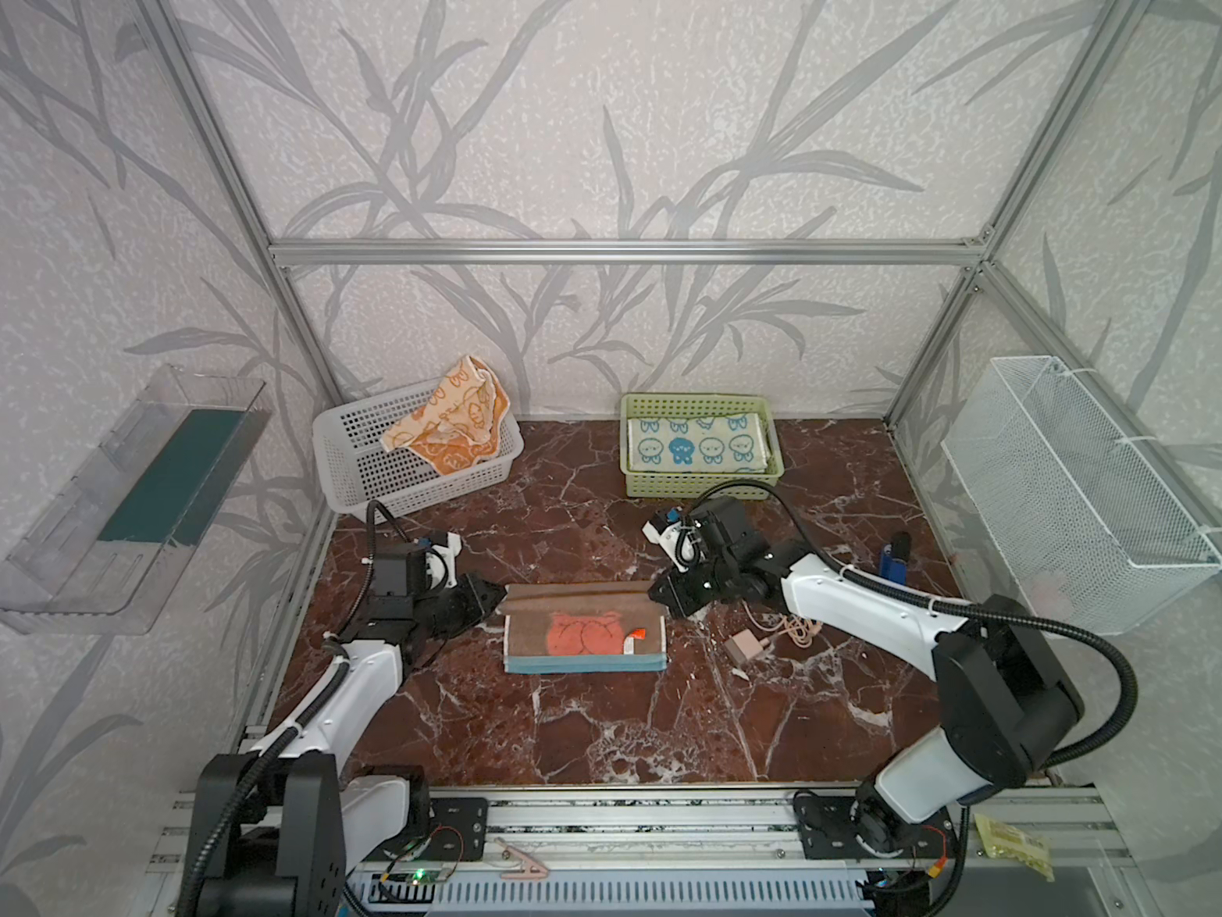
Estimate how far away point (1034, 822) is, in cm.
77.2
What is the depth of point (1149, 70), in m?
0.71
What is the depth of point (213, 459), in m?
0.68
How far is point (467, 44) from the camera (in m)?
0.77
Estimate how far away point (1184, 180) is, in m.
0.67
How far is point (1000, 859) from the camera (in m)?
0.73
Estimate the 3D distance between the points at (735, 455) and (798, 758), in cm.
52.6
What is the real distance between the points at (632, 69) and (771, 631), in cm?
85.9
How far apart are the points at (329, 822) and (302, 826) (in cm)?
1.8
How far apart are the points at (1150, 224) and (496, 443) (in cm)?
102.9
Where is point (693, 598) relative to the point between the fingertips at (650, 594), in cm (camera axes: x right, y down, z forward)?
5.0, -1.4, -9.5
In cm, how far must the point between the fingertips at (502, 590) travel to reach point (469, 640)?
12.1
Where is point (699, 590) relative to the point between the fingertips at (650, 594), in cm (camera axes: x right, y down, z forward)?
5.5, -2.8, -10.9
